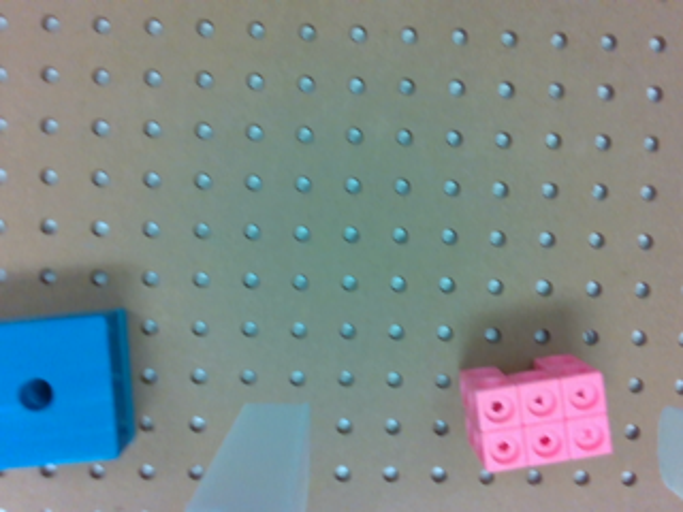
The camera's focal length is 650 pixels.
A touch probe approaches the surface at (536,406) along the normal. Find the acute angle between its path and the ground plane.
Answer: approx. 82 degrees
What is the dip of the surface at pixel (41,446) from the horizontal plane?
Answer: approx. 1 degree
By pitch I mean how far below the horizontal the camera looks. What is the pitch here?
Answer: approx. 86 degrees
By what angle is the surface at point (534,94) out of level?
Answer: approx. 0 degrees
